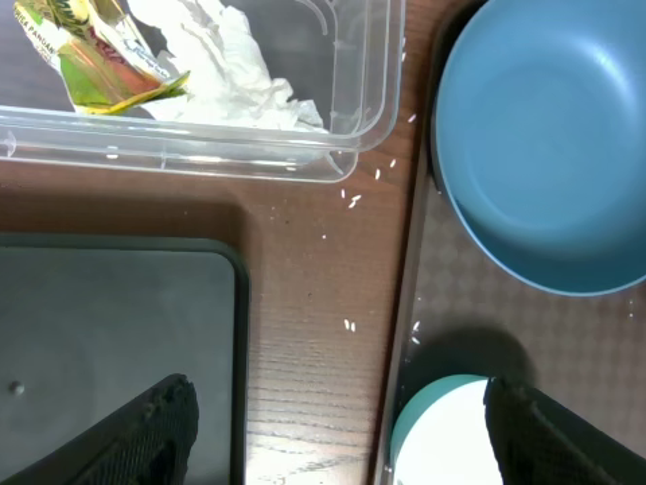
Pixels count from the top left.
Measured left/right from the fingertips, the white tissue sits 5.3cm left.
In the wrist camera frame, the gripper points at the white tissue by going up.
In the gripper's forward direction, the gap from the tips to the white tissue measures 16.2cm.
